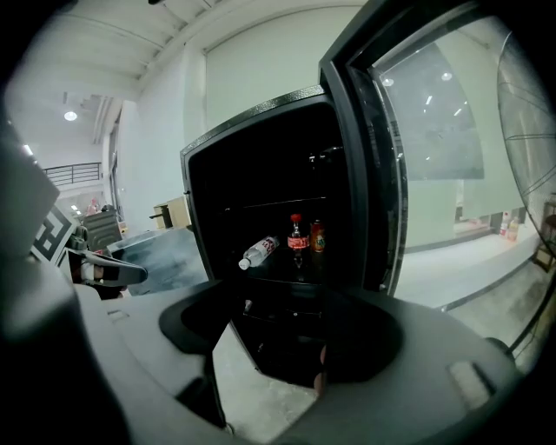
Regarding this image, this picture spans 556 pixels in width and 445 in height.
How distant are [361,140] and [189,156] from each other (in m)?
0.339

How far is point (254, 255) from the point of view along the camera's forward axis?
0.418 metres

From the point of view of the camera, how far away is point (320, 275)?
13.26 inches

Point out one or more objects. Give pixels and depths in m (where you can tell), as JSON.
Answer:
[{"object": "open fridge", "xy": [261, 165]}, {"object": "orange-labelled bottle", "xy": [318, 237], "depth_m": 0.450}, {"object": "soda bottle", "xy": [298, 235], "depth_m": 0.359}]

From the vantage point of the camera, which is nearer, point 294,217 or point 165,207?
point 294,217

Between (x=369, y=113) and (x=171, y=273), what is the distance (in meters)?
0.995

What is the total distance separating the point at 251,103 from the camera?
0.730m

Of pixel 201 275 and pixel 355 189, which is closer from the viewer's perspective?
pixel 355 189

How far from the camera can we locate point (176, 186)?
85.1 centimetres

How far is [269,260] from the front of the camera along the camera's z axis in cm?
46.7

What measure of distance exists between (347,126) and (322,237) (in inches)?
15.38

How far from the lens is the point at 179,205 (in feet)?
2.786

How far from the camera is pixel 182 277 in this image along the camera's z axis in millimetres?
684

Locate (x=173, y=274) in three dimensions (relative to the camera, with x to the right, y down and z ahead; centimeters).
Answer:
(-61.5, 35.8, 62.8)

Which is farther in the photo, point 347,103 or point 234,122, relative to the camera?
point 234,122

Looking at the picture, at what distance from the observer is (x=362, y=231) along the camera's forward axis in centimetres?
12.5

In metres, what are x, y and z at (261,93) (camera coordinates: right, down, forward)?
(-0.093, -0.810, 0.686)

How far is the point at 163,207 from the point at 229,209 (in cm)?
84.6
